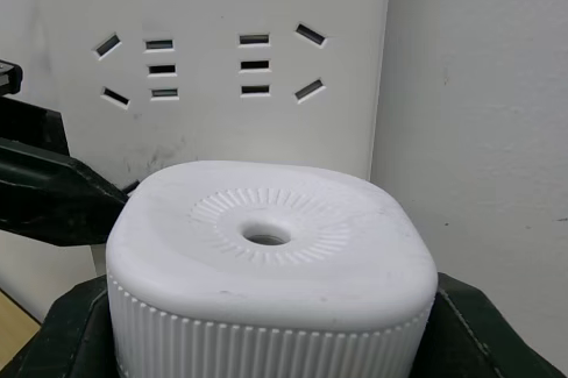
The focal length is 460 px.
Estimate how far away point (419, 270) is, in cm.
7.3
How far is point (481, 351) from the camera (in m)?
0.066
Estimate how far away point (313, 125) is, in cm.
12.1
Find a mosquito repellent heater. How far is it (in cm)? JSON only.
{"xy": [269, 293], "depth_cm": 6.6}
